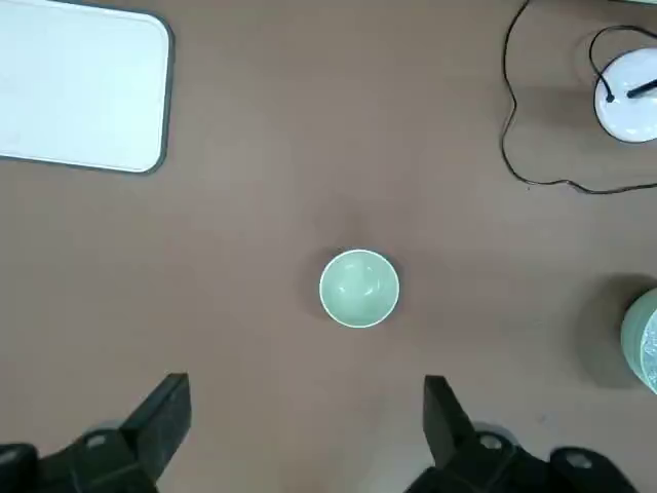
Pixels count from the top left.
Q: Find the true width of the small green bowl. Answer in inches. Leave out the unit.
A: 4.9
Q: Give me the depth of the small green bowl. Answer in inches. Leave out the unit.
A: 25.4
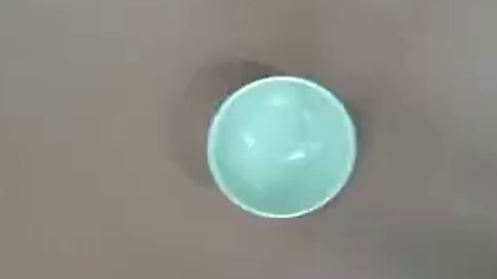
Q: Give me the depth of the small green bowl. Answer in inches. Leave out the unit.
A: 23.1
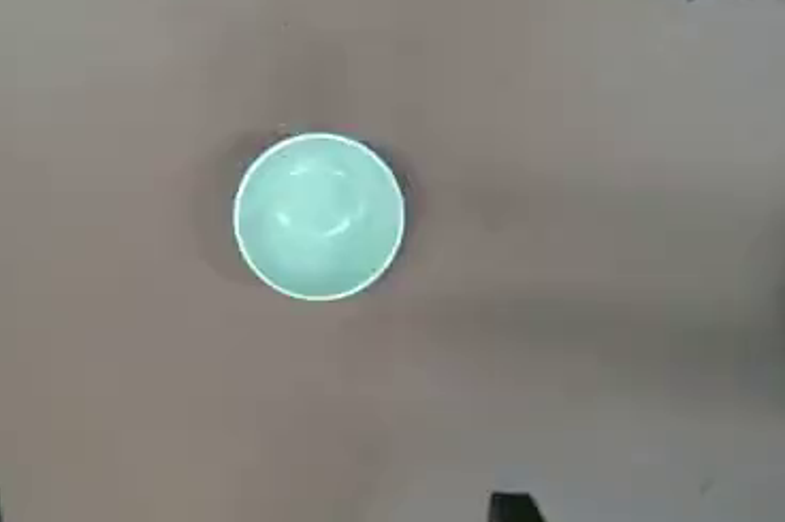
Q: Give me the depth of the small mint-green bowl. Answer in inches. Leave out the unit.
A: 24.7
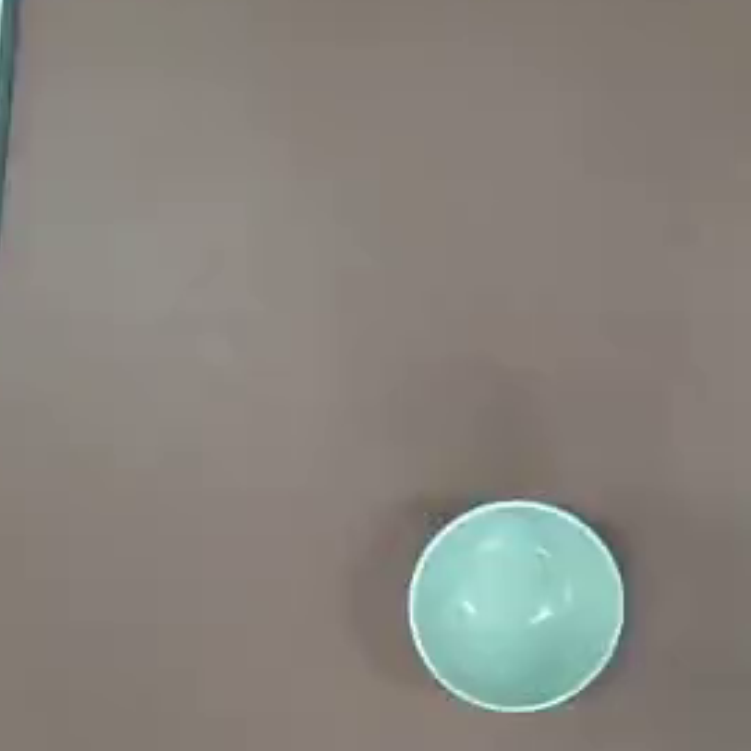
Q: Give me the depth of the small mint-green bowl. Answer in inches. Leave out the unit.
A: 25.4
